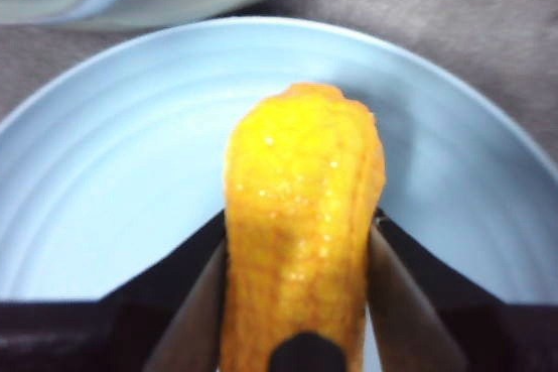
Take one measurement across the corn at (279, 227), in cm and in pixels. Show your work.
Actual span ≈ 3.3 cm
Edges: (226, 226), (367, 229)
Apparent span = √((367 - 226)² + (229 - 226)²) = 141 px
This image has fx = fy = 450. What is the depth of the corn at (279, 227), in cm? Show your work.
Distance from the camera = focal length × actual span / apparent span = 450 × 3.3 / 141 = 10.5 cm
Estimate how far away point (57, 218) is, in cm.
15.6
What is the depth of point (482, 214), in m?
0.141
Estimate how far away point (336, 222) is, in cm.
10.1
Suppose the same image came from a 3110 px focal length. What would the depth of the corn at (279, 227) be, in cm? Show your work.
Distance from the camera = focal length × actual span / apparent span = 3110 × 3.3 / 141 = 72.8 cm
